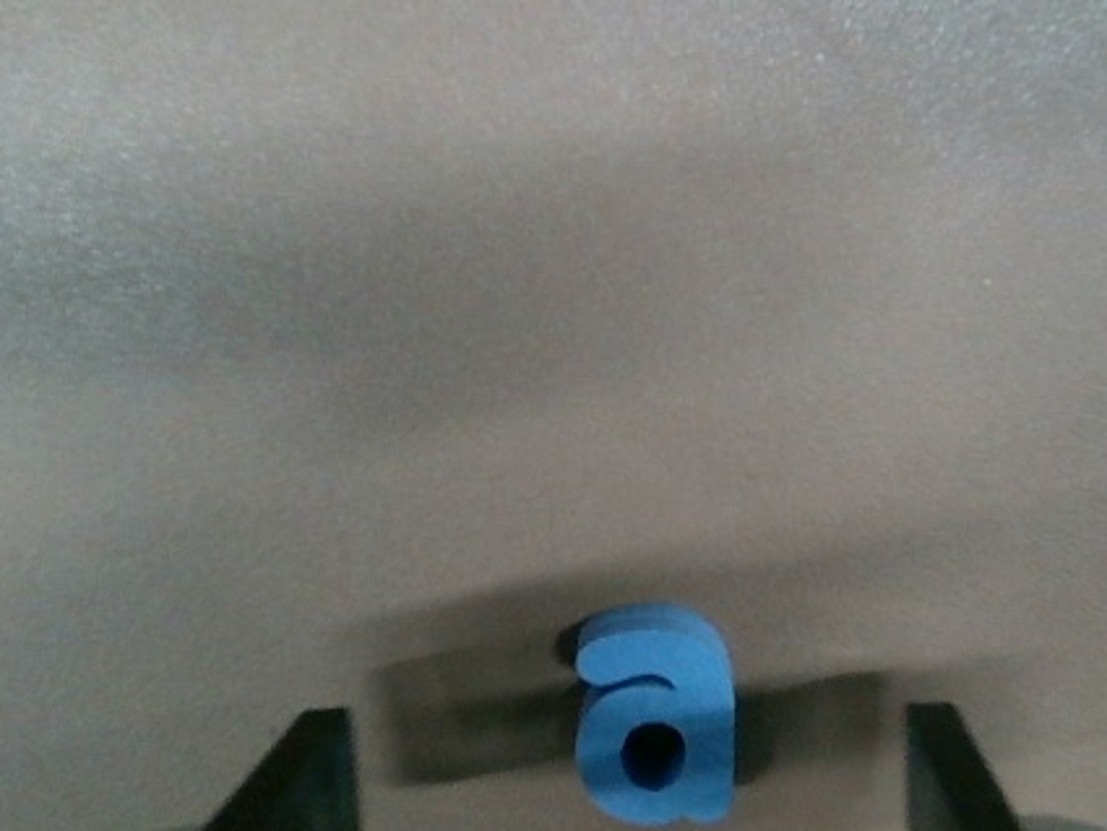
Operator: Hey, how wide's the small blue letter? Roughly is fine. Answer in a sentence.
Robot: It's about 22 millimetres across.
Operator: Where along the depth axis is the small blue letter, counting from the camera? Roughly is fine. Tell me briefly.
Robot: Roughly 157 millimetres from the viewpoint.
